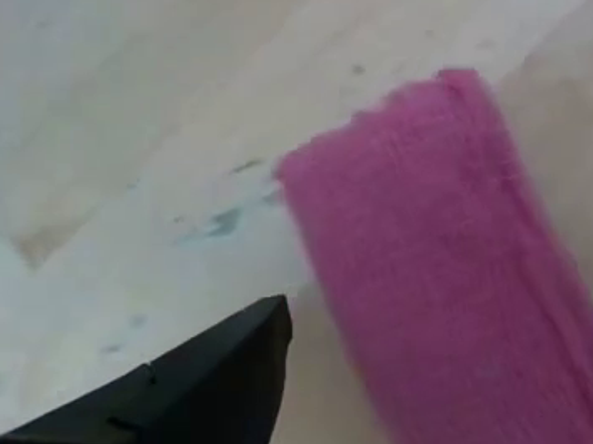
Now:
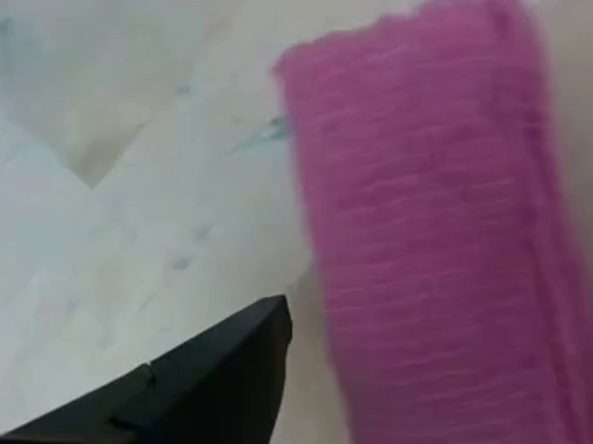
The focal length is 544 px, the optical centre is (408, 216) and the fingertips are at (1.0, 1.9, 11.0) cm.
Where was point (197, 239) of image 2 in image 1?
[136, 324]
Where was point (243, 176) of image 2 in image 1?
[184, 267]
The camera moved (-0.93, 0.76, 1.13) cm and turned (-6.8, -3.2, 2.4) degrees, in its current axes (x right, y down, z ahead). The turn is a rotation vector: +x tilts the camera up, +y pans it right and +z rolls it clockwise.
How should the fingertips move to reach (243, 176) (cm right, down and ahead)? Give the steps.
Same point in image 1: (184, 267)
Lens distortion: small
Without the rotation = (184, 267) rotated by (6.8, 3.2, -2.4) degrees = (221, 210)
Disparity in y = 210 - 176 = 34 px
Pixels from centre = 210 - 216 = -6 px
Depth = (focal length * move down - pixels from centre * move ahead) / disparity = (544 * 0.76 - (-6) * 1.13) / 34 = (413.44 - (-6.78)) / 34 = 420.22 / 34 = 12.4 cm
Right of the camera = (x - centre x) * depth / focal length = (243 - 408) * 12.4 / 544 = -3.8 cm
Down from the camera = (y - centre y) * depth / focal length = (176 - 216) * 12.4 / 544 = -0.9 cm
From the fingertips = (right, down, depth) - fingertips = (-3.8, -0.9, 12.4) - (1.0, 1.9, 11.0) = (-4.8, -2.8, 1.4) cm
Between the fingers? no
